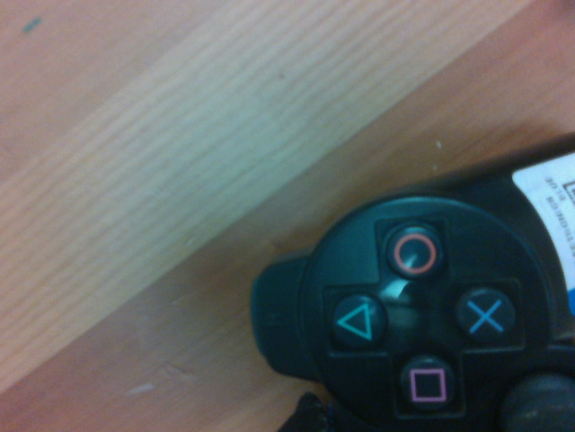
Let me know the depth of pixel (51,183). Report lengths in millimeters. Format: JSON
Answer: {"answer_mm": 137}
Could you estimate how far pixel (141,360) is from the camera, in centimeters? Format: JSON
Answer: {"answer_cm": 14.2}
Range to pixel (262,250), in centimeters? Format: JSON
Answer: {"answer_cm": 13.6}
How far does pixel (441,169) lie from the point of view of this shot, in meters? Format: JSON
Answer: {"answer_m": 0.130}
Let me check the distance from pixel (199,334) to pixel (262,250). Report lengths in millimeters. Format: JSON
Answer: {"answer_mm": 28}
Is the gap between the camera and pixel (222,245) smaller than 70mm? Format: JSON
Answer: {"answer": false}
